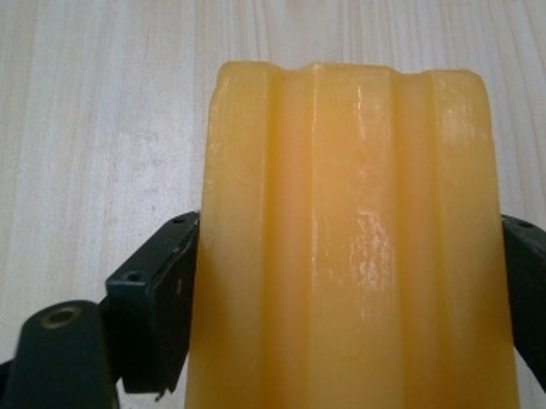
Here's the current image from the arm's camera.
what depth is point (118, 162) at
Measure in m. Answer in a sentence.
I'd say 0.186 m.

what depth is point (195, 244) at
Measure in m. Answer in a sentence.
I'd say 0.082 m.

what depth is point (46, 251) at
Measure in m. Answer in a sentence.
I'd say 0.178 m.

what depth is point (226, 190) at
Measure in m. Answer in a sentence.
I'd say 0.082 m.

